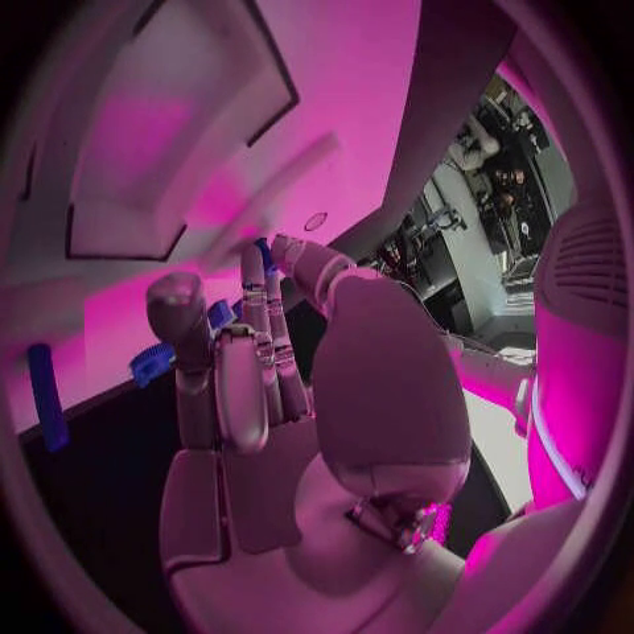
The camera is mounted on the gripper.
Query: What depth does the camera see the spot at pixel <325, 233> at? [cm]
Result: 20 centimeters
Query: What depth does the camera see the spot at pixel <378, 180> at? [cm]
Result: 15 centimeters
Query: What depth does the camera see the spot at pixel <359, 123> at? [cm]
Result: 7 centimeters
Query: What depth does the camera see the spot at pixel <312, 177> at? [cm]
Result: 10 centimeters
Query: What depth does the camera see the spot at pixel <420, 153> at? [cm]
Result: 14 centimeters
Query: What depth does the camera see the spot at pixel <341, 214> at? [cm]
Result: 18 centimeters
